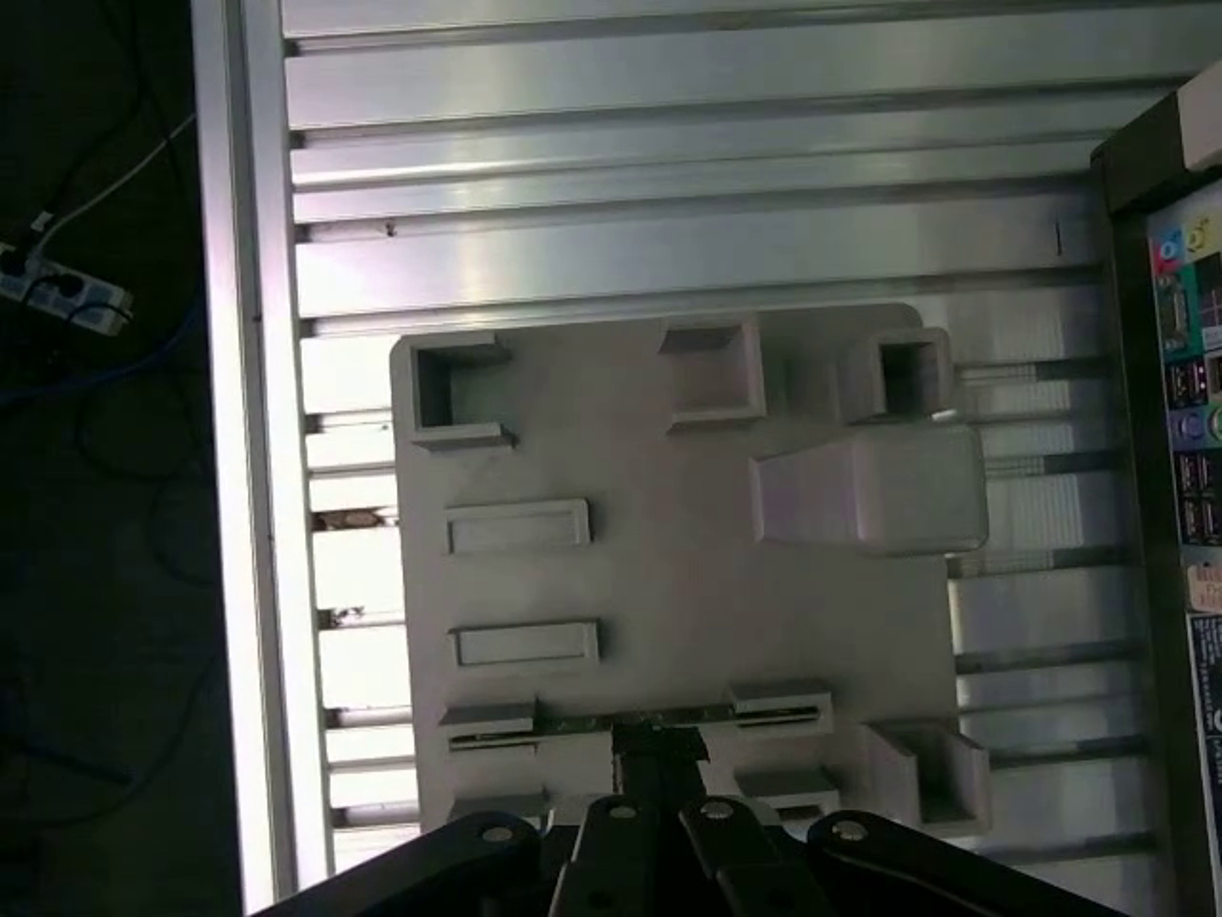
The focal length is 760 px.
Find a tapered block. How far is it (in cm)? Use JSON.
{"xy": [869, 488], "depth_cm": 16.7}
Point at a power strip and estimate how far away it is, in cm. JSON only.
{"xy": [52, 297], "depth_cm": 110.4}
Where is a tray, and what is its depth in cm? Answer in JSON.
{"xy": [650, 575], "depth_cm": 30.1}
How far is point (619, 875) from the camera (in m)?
0.095
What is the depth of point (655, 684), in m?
0.300
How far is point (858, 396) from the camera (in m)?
0.281
